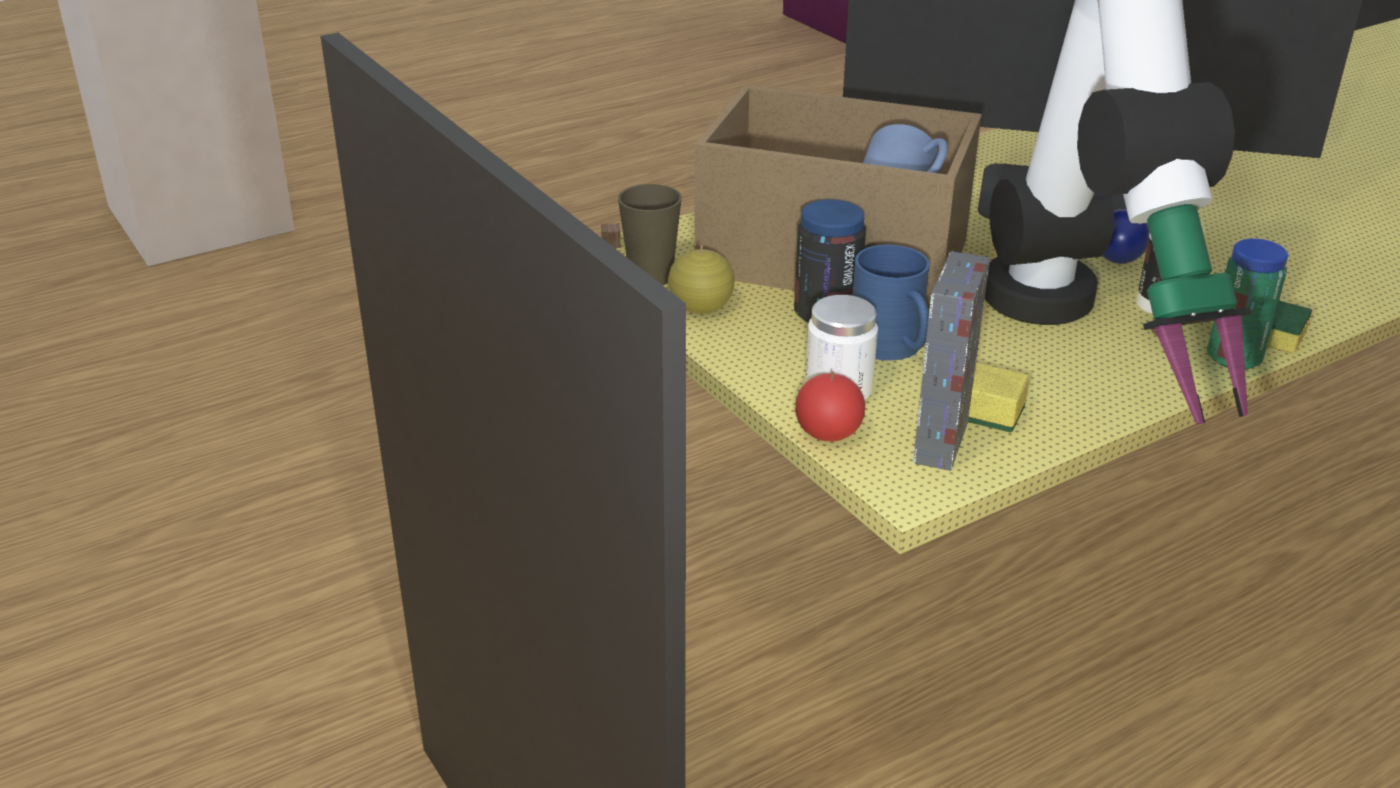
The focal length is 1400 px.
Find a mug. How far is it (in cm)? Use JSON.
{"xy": [895, 297], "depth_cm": 149.8}
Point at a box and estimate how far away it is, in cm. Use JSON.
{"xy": [950, 359], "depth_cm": 130.4}
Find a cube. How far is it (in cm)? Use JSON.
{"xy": [611, 234], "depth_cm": 175.2}
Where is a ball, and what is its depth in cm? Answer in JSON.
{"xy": [1126, 239], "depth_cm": 169.3}
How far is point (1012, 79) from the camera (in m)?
1.812
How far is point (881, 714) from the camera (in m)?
2.130
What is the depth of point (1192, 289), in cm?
127.6
